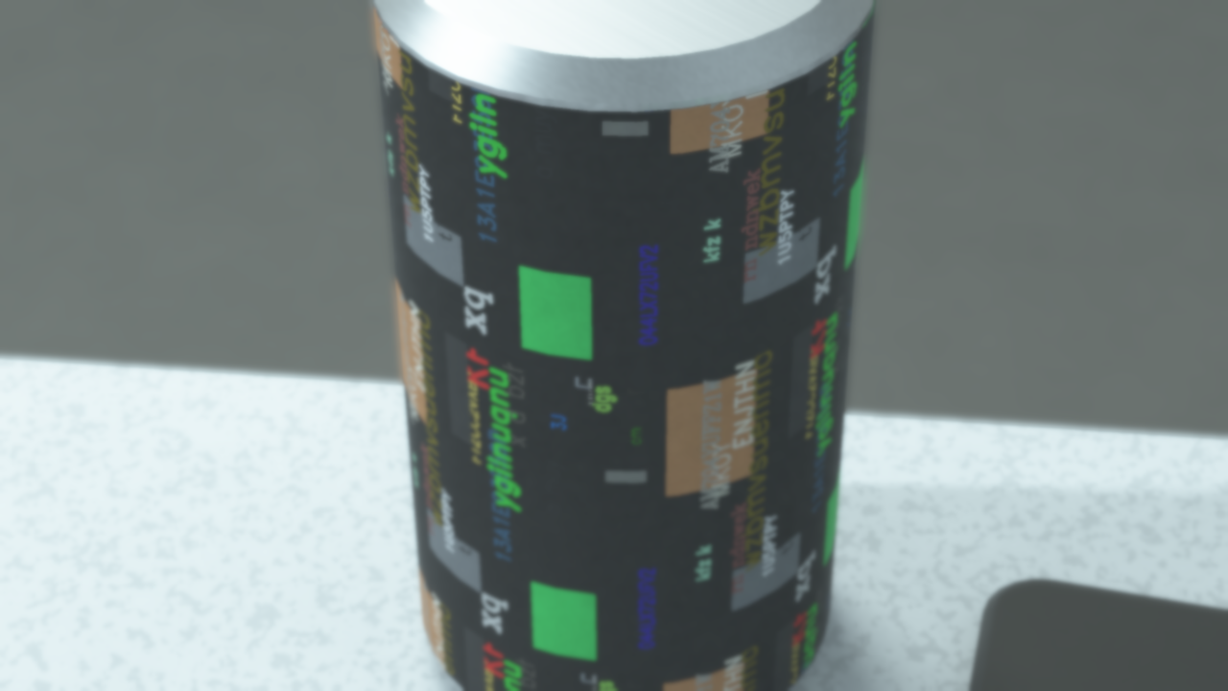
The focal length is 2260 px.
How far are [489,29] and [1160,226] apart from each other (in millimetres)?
1296

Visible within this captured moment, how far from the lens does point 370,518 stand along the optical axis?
38.7 cm

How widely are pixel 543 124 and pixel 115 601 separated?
0.141m

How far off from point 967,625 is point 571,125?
134mm

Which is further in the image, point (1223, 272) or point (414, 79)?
point (1223, 272)

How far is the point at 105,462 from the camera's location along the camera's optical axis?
15.70 inches

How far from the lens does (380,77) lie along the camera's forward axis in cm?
29.6

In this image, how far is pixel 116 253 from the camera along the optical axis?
1.495 metres

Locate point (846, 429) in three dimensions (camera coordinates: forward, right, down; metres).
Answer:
(0.405, 0.042, 0.015)

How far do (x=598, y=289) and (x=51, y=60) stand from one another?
1.477 metres

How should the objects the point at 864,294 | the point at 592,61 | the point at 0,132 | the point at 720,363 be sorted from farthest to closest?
1. the point at 0,132
2. the point at 864,294
3. the point at 720,363
4. the point at 592,61

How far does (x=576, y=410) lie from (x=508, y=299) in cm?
1.8

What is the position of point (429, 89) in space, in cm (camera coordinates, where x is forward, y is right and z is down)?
(28.0, -2.3, -3.2)

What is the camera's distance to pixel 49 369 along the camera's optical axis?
419 mm

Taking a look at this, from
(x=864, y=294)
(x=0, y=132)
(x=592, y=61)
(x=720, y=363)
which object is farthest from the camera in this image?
(x=0, y=132)

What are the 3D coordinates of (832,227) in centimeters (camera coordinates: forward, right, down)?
(29.8, 2.9, -1.6)

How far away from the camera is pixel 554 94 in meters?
0.271

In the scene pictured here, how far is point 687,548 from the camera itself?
1.036 ft

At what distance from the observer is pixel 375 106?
1.637 metres

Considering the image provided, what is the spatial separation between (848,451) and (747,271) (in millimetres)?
116

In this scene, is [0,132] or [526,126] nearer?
[526,126]

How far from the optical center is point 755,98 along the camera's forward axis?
0.274 m

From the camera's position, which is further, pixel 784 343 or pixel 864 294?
pixel 864 294
